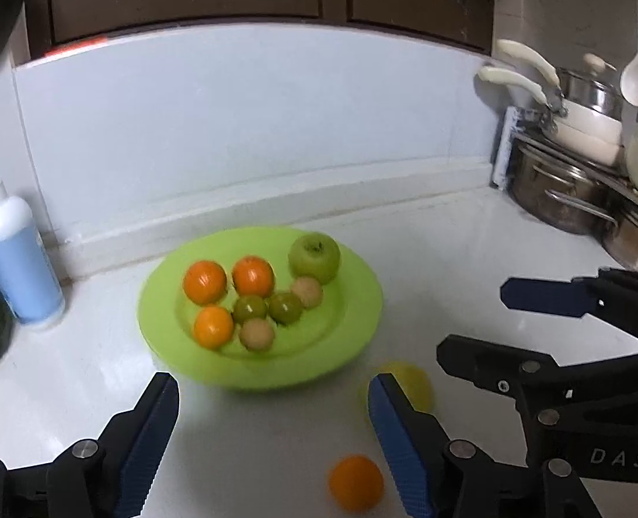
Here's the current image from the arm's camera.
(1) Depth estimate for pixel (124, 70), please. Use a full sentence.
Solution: Pixel (124, 70) sits 27.7 cm from the camera.
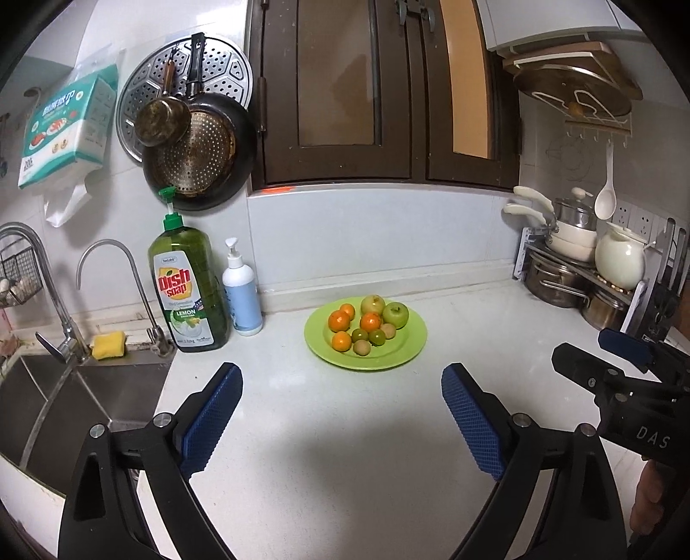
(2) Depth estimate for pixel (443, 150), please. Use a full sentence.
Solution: Pixel (443, 150) sits 56.3 cm from the camera.
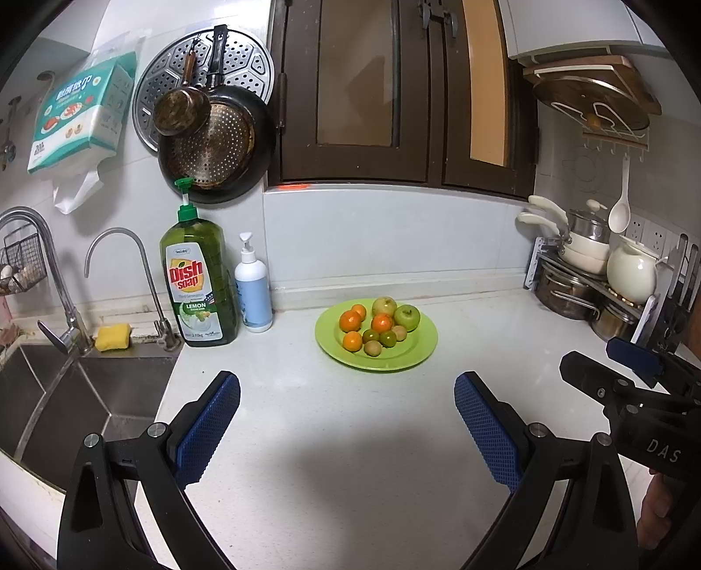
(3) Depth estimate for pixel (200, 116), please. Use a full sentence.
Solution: Pixel (200, 116) sits 32.7 cm from the camera.
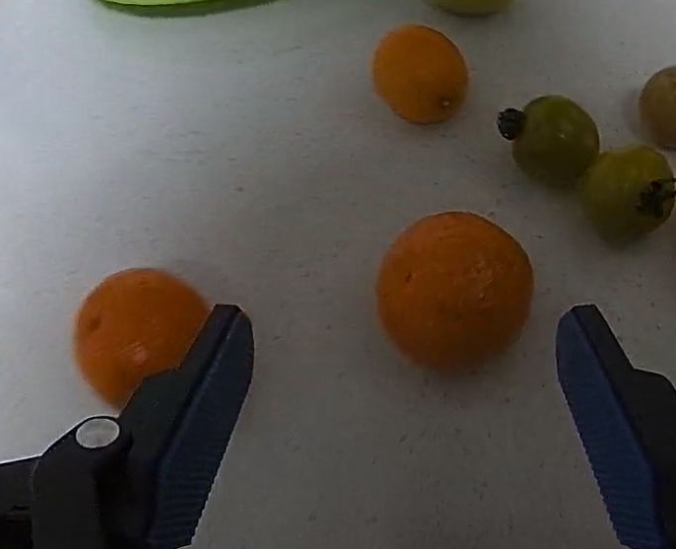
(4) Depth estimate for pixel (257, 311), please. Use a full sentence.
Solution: Pixel (257, 311) sits 18.6 cm from the camera.
